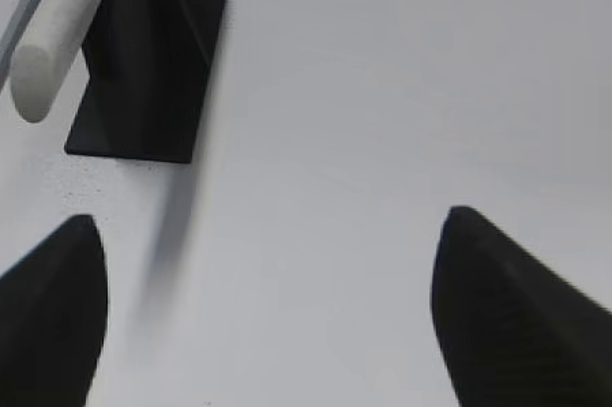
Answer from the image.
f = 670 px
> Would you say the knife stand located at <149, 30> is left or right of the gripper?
Left
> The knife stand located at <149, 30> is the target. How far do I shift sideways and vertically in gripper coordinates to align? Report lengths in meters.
0.069 meters to the left; 0.040 meters down
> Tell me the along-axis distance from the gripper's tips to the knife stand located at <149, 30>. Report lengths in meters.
About 0.290 meters
